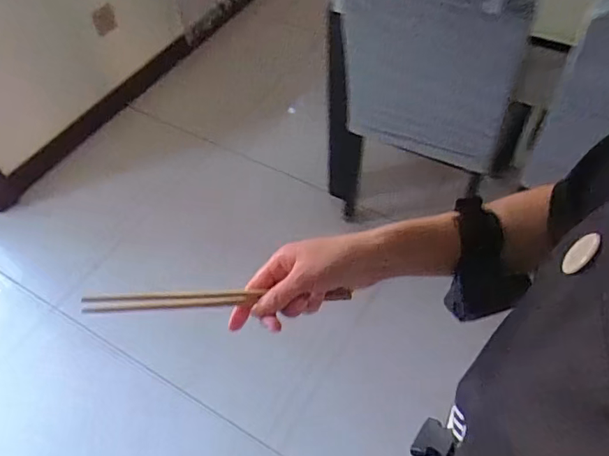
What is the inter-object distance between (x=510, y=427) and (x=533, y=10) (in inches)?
34.88

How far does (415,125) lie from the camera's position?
1.25m

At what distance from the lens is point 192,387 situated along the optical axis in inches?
52.09

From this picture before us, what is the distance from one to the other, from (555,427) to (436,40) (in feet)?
3.02

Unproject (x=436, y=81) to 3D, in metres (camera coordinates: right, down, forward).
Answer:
(0.282, -0.311, 1.113)

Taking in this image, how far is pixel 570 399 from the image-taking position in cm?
23.4

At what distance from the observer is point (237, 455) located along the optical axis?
131.7 cm

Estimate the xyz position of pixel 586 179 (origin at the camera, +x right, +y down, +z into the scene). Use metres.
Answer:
(0.218, -0.038, 0.405)

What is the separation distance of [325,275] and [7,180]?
1.65 meters

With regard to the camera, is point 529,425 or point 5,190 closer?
point 529,425

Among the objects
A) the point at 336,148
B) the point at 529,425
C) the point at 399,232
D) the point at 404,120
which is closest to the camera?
the point at 529,425

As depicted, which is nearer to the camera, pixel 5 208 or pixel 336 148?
pixel 336 148

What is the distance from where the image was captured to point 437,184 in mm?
1788

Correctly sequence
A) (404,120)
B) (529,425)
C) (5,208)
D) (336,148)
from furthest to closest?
1. (5,208)
2. (336,148)
3. (404,120)
4. (529,425)

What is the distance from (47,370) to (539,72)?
1.46 meters

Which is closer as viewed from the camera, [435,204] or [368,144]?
[368,144]

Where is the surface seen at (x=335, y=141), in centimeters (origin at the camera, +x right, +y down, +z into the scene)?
(9.3, -26.0, 156.0)

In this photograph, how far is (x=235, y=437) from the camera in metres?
1.32

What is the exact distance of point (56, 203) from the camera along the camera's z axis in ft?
5.80

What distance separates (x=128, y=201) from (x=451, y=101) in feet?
3.89

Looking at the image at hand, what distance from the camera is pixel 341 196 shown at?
176.5 cm

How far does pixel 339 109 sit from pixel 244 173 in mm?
548

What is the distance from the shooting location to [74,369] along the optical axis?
1404 mm
